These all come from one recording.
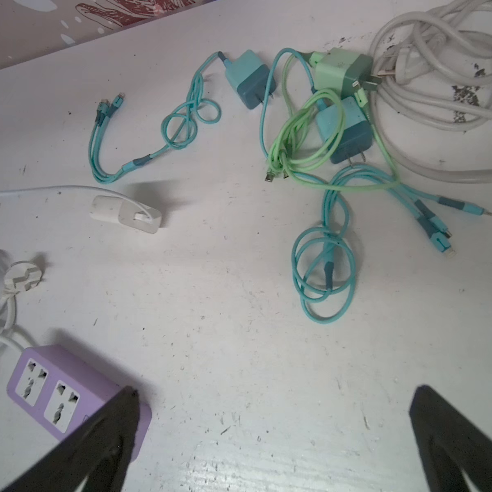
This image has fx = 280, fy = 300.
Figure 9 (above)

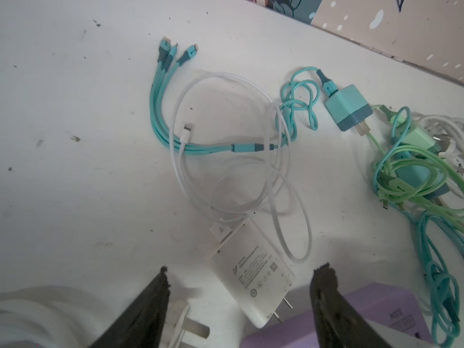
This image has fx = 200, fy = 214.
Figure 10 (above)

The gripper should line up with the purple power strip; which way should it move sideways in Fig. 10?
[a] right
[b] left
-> a
